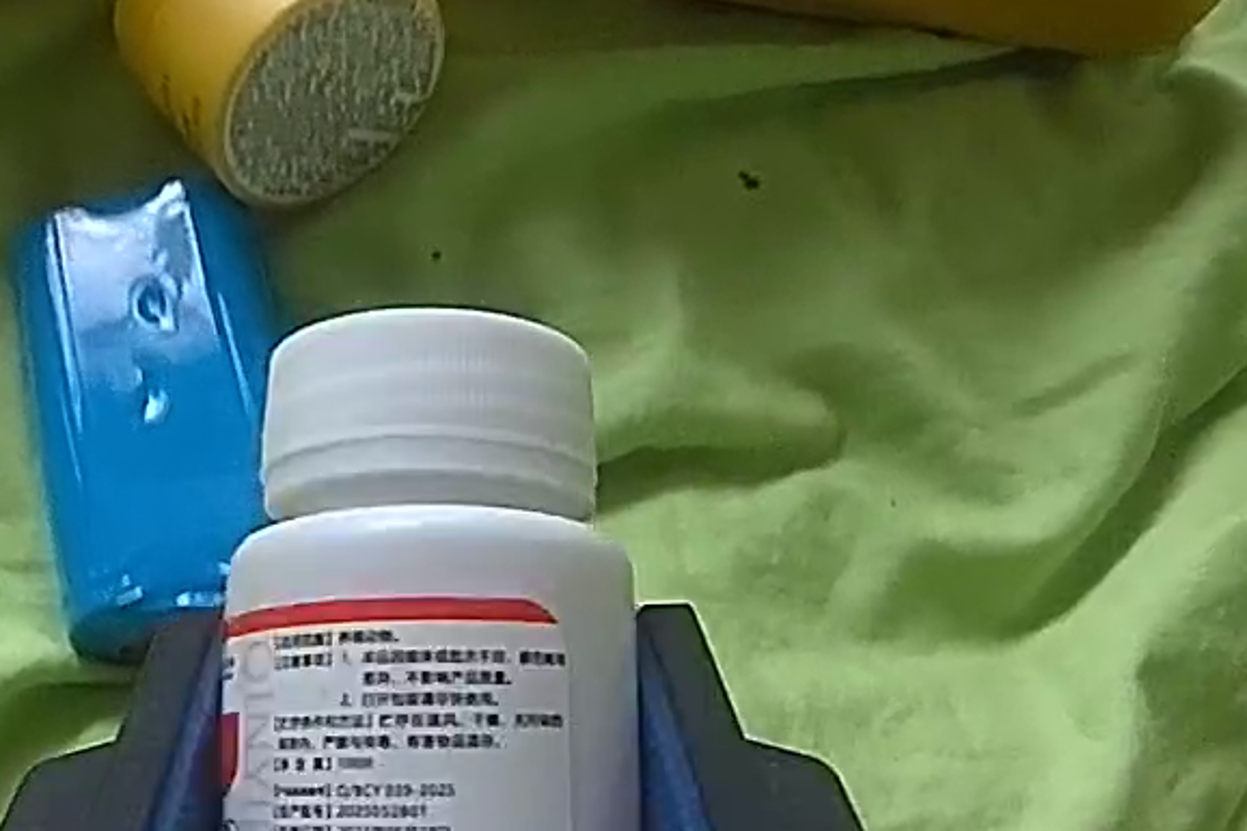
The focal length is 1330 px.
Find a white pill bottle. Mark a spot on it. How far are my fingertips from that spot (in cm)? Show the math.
Where the fingertips would meet: at (424, 652), depth ≈ 13.1 cm
White pill bottle: at (428, 721), depth ≈ 9.3 cm
Ahead = object depth - fingertip depth = 9.3 - 13.1 = -3.8 cm
Right of the fingertips ≈ 0.0 cm
Down from the fingertips ≈ -0.5 cm
Straight-line distance = √(ahead² + right² + down²) = √((-3.8)² + 0.0² + (-0.5)²) = 3.8 cm
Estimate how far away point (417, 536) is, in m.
0.099
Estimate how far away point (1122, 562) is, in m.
0.191
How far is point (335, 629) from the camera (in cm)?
9.7
